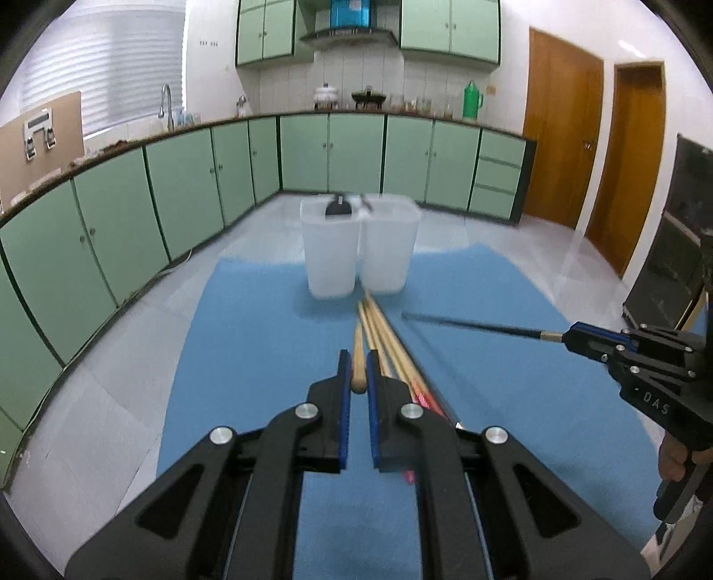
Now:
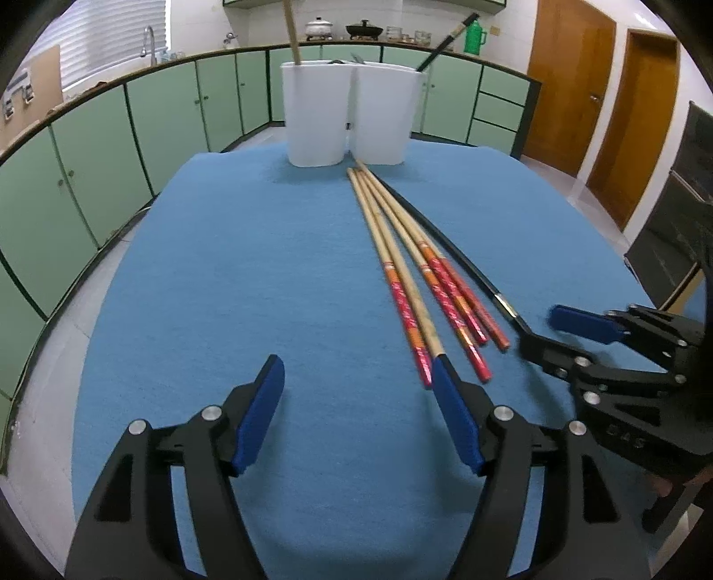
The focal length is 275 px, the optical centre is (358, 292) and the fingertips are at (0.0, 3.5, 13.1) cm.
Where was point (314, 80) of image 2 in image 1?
[331, 234]
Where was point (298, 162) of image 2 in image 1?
[317, 294]
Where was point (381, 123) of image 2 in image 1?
[385, 261]
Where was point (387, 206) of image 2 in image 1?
[388, 343]
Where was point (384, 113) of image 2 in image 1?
[387, 254]
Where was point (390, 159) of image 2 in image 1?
[393, 288]
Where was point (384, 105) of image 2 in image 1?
[388, 249]
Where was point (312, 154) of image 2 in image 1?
[329, 288]
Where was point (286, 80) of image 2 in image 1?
[307, 220]
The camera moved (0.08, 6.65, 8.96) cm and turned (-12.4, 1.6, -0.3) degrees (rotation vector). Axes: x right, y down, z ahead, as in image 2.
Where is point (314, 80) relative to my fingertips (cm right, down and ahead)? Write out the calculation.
Same point in image 1: (331, 234)
Lens distortion: too large to triangulate
Depth by eye ≈ 19.9 cm
Right of the camera ≈ -4.1 cm
Down from the camera ≈ -20.0 cm
Offset = (right, down, depth) − fingertips = (-4.1, -20.0, 19.9) − (0.0, 3.5, 13.1) = (-4.1, -23.5, 6.8) cm
Between the fingers? no
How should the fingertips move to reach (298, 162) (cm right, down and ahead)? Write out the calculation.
Same point in image 1: (317, 294)
Lens distortion: too large to triangulate
Depth by eye ≈ 28.1 cm
Right of the camera ≈ -6.8 cm
Down from the camera ≈ -14.7 cm
Offset = (right, down, depth) − fingertips = (-6.8, -14.7, 28.1) − (0.0, 3.5, 13.1) = (-6.8, -18.2, 15.0) cm
Between the fingers? no
